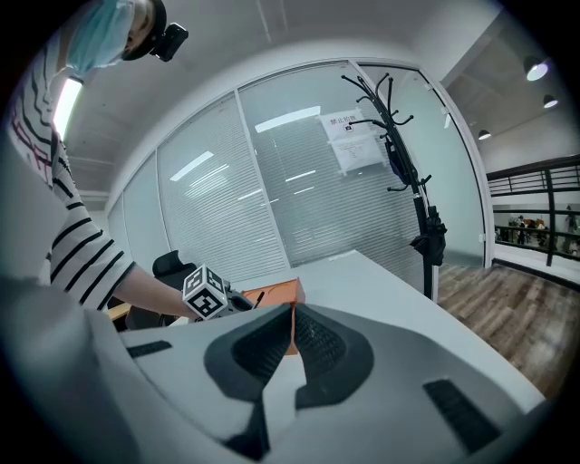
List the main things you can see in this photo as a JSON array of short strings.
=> ["person", "face mask", "coat rack", "glass partition", "paper sign", "table", "orange box", "patterned cube", "chair", "railing", "ceiling lights", "gripper jaws"]
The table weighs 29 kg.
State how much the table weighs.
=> 29 kg
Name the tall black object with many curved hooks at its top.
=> It is a coat rack.
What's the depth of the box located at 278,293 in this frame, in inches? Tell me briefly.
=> I'd say 17.2 inches.
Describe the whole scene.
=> A fisheye view shows an office with a pale table in front of a frosted glass partition. A masked person in a striped top stands at the left, reaching toward an orange box with a device that has a black-and-white patterned cube on it. A black coat rack stands beyond the table, and there is a wooden floor and a dark railing on the right.
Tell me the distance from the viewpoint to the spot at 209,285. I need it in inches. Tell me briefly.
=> Somewhere near 8.9 inches.
